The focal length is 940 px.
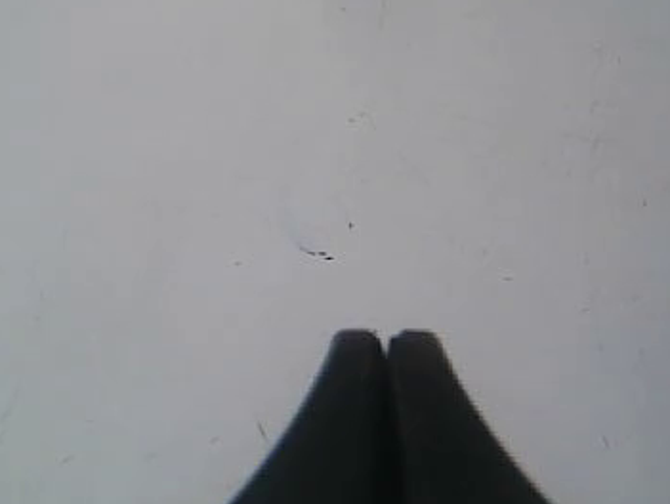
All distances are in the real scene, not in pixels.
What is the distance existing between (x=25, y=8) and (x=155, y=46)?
11.2cm

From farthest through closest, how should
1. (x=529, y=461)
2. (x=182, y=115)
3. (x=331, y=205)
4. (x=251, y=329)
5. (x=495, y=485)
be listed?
(x=182, y=115)
(x=331, y=205)
(x=251, y=329)
(x=529, y=461)
(x=495, y=485)

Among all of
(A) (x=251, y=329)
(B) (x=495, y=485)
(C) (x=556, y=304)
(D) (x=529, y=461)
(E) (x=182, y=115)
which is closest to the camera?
(B) (x=495, y=485)

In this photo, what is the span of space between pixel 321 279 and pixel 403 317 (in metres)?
0.035

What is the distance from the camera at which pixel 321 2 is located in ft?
1.464

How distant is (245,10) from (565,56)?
0.170m

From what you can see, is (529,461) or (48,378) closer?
(529,461)

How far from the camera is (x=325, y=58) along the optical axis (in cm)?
41.2

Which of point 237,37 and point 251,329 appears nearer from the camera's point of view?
point 251,329

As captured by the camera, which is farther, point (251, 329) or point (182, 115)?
point (182, 115)

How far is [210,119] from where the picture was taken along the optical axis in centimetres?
40.2

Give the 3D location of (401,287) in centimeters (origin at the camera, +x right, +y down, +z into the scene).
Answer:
(2.2, 1.1, 30.8)

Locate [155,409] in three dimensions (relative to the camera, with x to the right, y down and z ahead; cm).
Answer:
(-5.5, 4.8, 30.3)

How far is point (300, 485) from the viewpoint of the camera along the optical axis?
84mm

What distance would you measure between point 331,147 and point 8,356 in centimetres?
13.8

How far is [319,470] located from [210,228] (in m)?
0.273

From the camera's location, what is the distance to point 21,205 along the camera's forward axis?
15.51 inches

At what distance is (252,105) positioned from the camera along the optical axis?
401mm

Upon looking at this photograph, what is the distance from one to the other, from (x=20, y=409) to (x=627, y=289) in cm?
19.7

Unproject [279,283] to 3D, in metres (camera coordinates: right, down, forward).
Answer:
(-0.019, 0.011, 0.324)

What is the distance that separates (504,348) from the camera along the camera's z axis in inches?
11.08

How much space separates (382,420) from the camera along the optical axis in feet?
0.309

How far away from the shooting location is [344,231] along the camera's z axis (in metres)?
0.333
